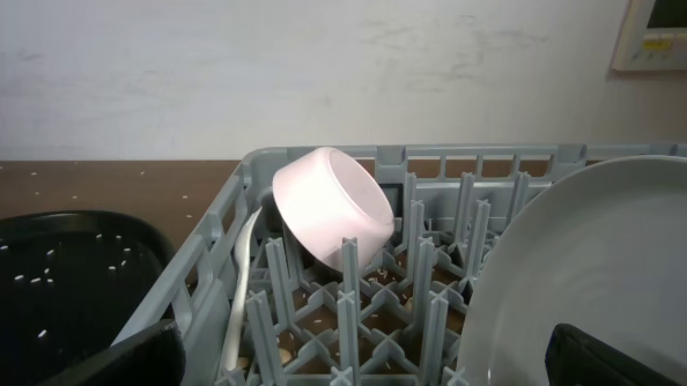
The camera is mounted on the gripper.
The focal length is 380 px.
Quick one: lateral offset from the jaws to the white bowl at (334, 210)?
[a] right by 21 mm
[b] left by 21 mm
b
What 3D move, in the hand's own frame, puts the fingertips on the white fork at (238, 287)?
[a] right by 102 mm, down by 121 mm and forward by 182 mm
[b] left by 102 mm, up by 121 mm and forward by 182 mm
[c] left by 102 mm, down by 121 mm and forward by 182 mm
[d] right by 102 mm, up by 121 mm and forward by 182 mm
c
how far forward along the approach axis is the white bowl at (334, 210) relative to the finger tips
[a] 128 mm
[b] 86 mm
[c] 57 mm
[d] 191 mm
d
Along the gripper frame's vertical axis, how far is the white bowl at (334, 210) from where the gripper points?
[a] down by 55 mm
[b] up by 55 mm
a
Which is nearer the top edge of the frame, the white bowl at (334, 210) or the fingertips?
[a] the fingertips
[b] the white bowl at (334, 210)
b
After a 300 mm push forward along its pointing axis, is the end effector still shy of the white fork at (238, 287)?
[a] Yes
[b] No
b
